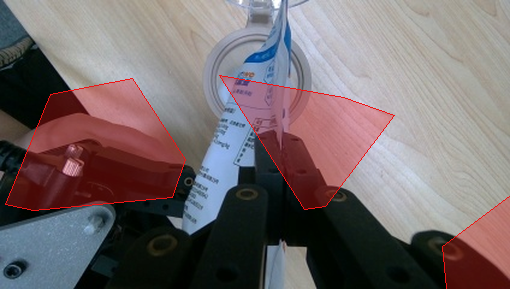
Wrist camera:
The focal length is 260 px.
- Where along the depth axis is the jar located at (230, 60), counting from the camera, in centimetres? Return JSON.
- {"answer_cm": 19.2}
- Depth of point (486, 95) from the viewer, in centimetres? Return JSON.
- {"answer_cm": 29.0}
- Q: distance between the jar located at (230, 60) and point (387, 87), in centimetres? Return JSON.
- {"answer_cm": 19.0}
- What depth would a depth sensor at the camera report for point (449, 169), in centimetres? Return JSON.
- {"answer_cm": 29.0}
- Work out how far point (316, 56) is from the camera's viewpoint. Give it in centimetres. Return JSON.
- {"answer_cm": 28.3}
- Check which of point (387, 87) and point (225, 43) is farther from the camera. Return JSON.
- {"answer": "point (387, 87)"}
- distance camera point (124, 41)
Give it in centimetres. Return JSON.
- {"answer_cm": 27.6}
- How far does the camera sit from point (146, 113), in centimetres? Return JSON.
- {"answer_cm": 27.7}
